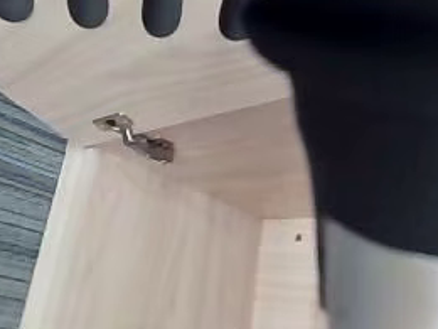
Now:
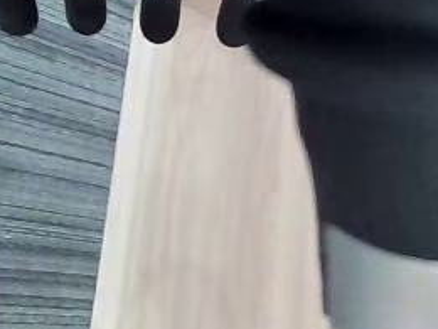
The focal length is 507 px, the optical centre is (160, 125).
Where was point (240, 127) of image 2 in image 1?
[144, 253]
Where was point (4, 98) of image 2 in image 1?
out of view
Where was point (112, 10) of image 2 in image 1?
[45, 146]
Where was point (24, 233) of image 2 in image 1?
out of view
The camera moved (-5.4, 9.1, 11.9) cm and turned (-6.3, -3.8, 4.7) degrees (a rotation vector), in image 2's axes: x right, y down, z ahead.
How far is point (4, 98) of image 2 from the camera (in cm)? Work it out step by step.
Match in image 1: out of view, so can't triangulate
Depth ~ 48.5 cm
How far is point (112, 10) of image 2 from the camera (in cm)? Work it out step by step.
Match in image 1: (45, 146)
Lens distortion: small
Without the rotation = (45, 146) rotated by (6.3, 3.8, -4.7) degrees = (80, 98)
Parallax in y = 98 - 10 = 88 px
Pixels from centre = 98 - 125 = -27 px
Depth = (focal length * move down - pixels from centre * move ahead) / parallax = (507 * 9.1 - (-27) * 11.9) / 88 = (4613.7 - (-321.3)) / 88 = 4935 / 88 = 56.1 cm
